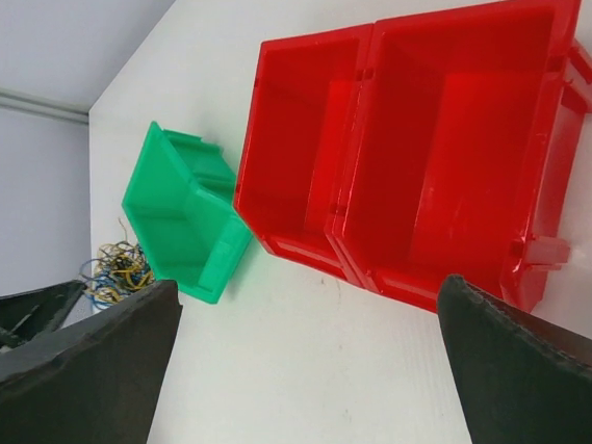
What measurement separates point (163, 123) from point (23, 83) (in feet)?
1.251

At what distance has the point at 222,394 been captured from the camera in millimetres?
508

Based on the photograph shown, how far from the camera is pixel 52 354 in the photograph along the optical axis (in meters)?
0.084

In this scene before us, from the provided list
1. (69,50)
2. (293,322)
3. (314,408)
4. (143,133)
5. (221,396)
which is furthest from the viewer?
(69,50)

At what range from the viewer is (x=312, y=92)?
412 mm

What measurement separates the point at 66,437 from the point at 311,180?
13.57 inches

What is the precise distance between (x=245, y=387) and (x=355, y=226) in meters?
0.271

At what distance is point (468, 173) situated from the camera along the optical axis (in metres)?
0.307

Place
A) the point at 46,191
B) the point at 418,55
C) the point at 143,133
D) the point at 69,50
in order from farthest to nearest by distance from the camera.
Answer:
1. the point at 46,191
2. the point at 69,50
3. the point at 143,133
4. the point at 418,55

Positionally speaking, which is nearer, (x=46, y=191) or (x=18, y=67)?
(x=18, y=67)

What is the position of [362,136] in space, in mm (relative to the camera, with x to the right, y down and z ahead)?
(42, -54, 284)

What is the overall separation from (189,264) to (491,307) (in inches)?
17.12

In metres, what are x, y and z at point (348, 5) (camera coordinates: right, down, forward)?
(0.048, -0.200, 0.416)

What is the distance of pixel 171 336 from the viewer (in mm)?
140

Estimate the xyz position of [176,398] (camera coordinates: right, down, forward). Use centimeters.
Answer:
(-15.5, 23.0, 58.3)

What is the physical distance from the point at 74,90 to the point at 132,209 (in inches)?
19.22

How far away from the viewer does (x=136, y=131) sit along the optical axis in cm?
75.2

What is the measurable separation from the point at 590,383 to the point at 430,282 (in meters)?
0.217

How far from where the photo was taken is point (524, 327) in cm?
9.4

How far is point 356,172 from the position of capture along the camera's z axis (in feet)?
0.937

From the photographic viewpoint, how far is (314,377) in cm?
40.5

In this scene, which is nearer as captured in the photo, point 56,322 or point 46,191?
point 56,322

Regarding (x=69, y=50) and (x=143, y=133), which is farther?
(x=69, y=50)
